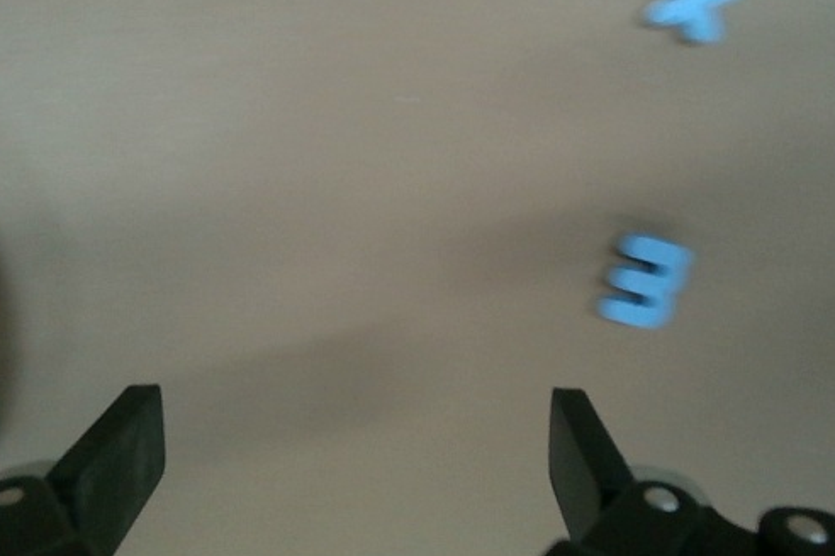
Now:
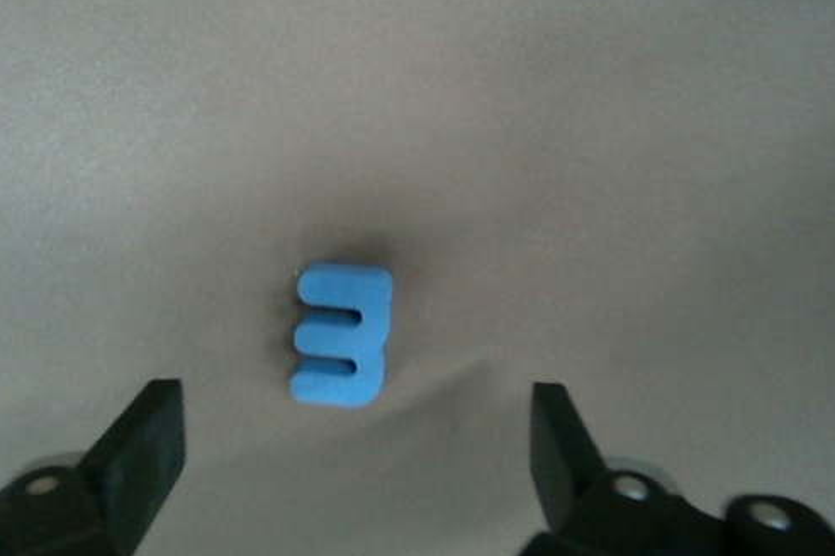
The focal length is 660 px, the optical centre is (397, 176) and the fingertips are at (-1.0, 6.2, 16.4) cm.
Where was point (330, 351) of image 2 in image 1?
[633, 288]
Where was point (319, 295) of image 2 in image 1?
[640, 252]
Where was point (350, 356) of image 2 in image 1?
[649, 294]
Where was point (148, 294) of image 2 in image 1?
[521, 235]
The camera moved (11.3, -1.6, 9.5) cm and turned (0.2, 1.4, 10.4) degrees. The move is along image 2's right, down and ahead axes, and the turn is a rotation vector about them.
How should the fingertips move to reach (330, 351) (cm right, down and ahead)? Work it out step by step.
Same point in image 1: (633, 288)
Lens distortion: small
Without the rotation = (633, 288) rotated by (-0.2, -1.4, -10.4) degrees = (632, 247)
Disparity in x = 632 − 330 = 302 px
Pixels from centre = 632 − 397 = 235 px
Depth = (focal length × move right − pixels from centre × move ahead) / disparity = (660 × 11.3 − 235 × 9.5) / 302 = (7458 − 2232.5) / 302 = 5225.5 / 302 = 17.3 cm
Right of the camera = (x − centre x) × depth / focal length = (330 − 397) × 17.3 / 660 = -1.8 cm
Down from the camera = (y − centre y) × depth / focal length = (351 − 176) × 17.3 / 660 = 4.6 cm
From the fingertips = (right, down, depth) − fingertips = (-1.8, 4.6, 17.3) − (-1.0, 6.2, 16.4) = (-0.8, -1.6, 0.9) cm
Between the fingers? maybe
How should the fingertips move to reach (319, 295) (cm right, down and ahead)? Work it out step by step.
Same point in image 1: (640, 252)
Lens distortion: small
Without the rotation = (640, 252) rotated by (-0.2, -1.4, -10.4) degrees = (632, 210)
Disparity in x = 632 − 319 = 313 px
Pixels from centre = 632 − 397 = 235 px
Depth = (focal length × move right − pixels from centre × move ahead) / disparity = (660 × 11.3 − 235 × 9.5) / 313 = (7458 − 2232.5) / 313 = 5225.5 / 313 = 16.7 cm
Right of the camera = (x − centre x) × depth / focal length = (319 − 397) × 16.7 / 660 = -2.0 cm
Down from the camera = (y − centre y) × depth / focal length = (295 − 176) × 16.7 / 660 = 3.0 cm
From the fingertips = (right, down, depth) − fingertips = (-2.0, 3.0, 16.7) − (-1.0, 6.2, 16.4) = (-1.0, -3.2, 0.3) cm
Between the fingers? no
